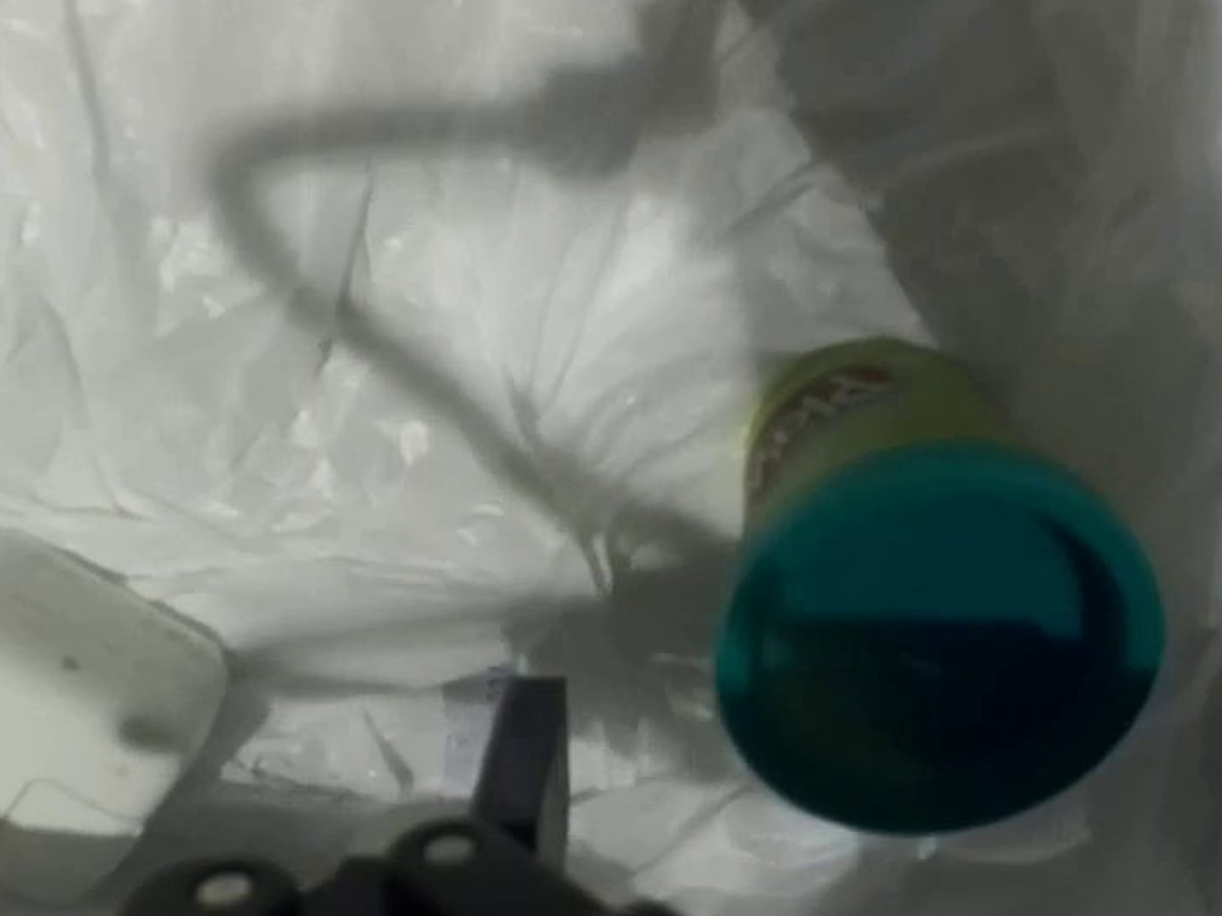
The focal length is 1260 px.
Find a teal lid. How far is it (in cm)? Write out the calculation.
Position in the image: (940, 628)
Endpoints: (734, 740), (1133, 540)
Apparent span = √((1133 - 734)² + (740 - 540)²) = 446 px
True span ≈ 5.0 cm
Distance from the camera = focal length · true span / apparent span = 1260 · 5.0 / 446 = 14.1 cm
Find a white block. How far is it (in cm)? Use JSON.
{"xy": [23, 717], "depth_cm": 18.5}
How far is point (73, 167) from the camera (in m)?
0.171
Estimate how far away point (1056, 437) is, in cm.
18.9
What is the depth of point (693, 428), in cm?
19.0
